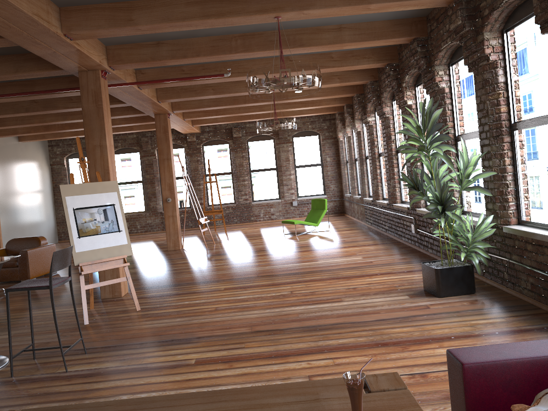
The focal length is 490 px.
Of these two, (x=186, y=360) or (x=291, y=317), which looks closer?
(x=186, y=360)

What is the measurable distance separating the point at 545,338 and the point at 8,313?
13.9ft

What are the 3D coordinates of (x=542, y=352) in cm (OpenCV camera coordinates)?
(110, 60, 202)

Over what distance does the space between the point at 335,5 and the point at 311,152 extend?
11.0 m

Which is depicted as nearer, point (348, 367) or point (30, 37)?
point (348, 367)

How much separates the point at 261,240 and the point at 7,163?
7380 mm

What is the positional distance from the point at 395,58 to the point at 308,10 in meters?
3.39

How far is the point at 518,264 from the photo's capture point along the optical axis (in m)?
4.77

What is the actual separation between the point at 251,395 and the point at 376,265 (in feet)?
17.7

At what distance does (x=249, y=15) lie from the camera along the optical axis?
16.4ft

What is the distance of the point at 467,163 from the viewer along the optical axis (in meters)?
4.93

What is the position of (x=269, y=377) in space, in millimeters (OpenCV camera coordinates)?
(-33, 1222, 3523)

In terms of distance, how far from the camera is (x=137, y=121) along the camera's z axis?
12.3m

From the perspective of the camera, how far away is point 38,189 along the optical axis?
1471 cm

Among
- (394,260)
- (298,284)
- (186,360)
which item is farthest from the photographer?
(394,260)

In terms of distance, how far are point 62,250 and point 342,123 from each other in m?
10.8

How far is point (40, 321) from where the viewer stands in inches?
227

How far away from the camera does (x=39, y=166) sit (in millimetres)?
14897

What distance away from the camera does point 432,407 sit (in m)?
2.87

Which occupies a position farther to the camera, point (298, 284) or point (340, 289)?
point (298, 284)

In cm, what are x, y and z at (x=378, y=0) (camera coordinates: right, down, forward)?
(110, -215, 502)

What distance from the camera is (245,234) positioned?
42.0 ft

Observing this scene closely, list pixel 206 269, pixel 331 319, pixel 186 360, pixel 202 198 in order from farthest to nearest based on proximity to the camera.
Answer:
pixel 202 198 > pixel 206 269 > pixel 331 319 > pixel 186 360
